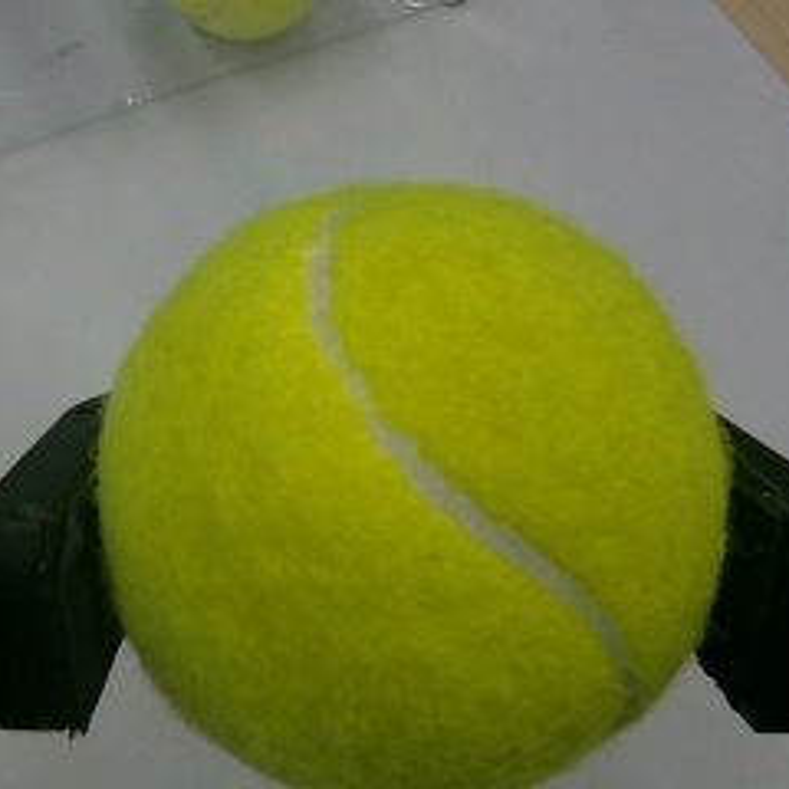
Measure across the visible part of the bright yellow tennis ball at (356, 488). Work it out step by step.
True span ≈ 5.6 cm
Edges: (100, 488), (724, 488)
Span in the image = 724 − 100 = 624 px
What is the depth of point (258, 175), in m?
0.261
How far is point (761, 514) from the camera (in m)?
0.072
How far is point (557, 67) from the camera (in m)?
0.291
